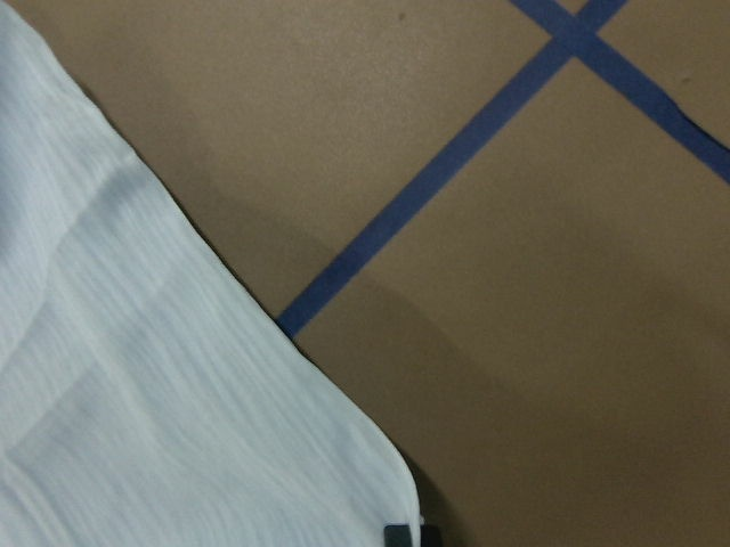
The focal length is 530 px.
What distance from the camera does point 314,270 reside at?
19.7 centimetres

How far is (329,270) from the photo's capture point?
19.6cm

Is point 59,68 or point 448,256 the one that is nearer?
point 448,256

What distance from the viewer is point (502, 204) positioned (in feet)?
0.61

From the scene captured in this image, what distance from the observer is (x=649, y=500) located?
0.17 metres

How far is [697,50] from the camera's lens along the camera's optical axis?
0.578 ft

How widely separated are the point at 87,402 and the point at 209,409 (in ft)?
0.17

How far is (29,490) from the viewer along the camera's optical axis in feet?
0.69

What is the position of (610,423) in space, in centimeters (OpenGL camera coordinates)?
(8.1, -5.0, -17.4)

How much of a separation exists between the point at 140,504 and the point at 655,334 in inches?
7.70

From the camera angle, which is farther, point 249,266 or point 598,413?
point 249,266

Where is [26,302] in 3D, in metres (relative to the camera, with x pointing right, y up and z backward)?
(-0.141, -0.013, -0.218)

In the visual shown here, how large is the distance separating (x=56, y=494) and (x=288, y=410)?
0.10 m

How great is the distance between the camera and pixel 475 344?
184 mm

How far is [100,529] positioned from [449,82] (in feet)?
0.71

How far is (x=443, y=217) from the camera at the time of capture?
189 mm

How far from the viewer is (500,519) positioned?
178 mm

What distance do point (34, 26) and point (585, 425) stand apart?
0.28 m

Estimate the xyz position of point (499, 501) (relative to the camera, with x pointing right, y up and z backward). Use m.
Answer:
(0.045, -0.078, -0.178)

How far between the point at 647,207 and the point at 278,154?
133 millimetres
